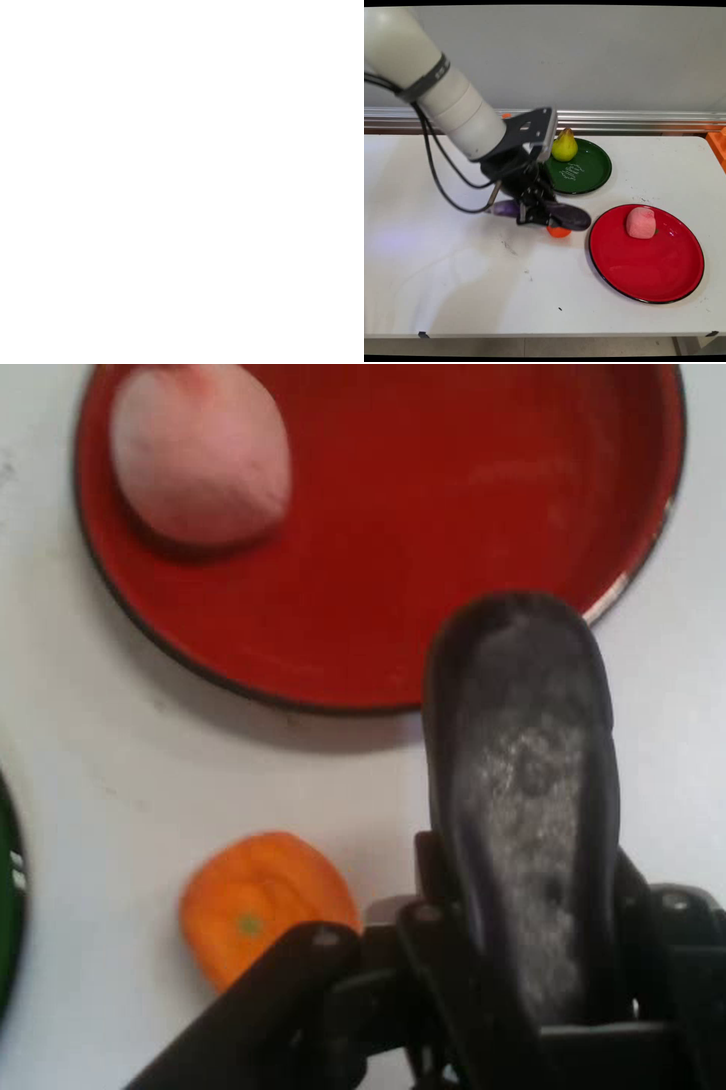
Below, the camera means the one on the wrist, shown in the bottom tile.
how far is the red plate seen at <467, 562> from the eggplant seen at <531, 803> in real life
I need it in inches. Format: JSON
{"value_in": 9.0}

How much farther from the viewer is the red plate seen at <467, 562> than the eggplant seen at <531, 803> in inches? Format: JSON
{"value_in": 8.5}

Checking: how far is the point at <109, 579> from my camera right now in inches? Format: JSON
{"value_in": 13.7}

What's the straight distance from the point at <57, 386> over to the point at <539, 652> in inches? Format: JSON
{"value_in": 12.7}

